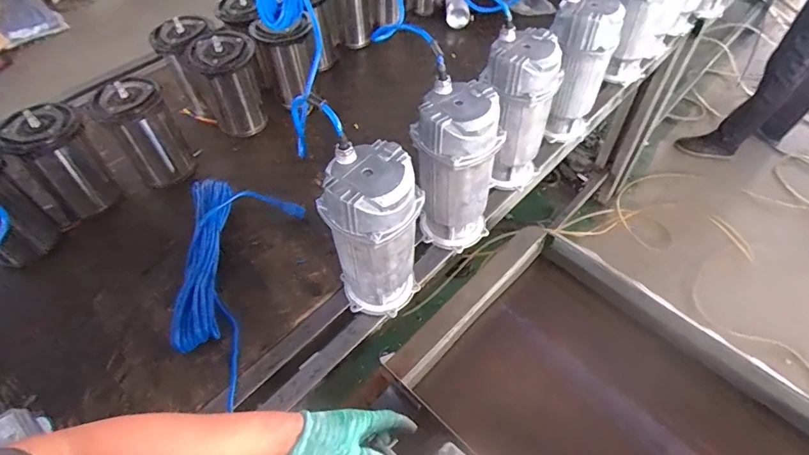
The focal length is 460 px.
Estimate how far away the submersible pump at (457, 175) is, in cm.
80.4
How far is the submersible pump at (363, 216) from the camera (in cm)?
71.9
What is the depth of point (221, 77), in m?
1.008
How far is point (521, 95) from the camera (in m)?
0.837
